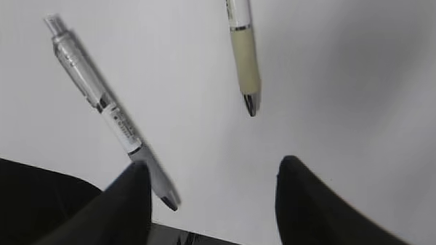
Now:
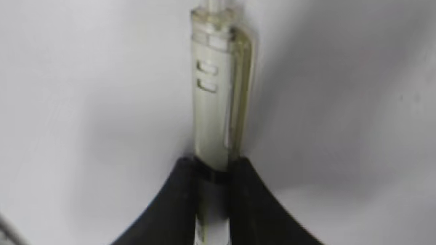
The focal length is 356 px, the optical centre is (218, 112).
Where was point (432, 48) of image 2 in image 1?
out of view
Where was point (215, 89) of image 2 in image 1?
out of view
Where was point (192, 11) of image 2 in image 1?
out of view
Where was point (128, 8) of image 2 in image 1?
out of view
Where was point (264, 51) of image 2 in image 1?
out of view
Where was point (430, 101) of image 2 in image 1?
out of view
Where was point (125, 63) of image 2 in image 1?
out of view
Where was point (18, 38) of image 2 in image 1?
out of view
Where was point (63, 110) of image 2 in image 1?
out of view
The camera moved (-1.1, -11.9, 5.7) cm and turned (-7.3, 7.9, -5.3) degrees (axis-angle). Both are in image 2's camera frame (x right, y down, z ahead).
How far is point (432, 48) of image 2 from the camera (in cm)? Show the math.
In image 1: out of view, so can't triangulate
Depth by eye ≈ 9.3 cm
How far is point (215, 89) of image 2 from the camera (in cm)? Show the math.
In image 1: out of view, so can't triangulate
Depth by eye ≈ 9.7 cm
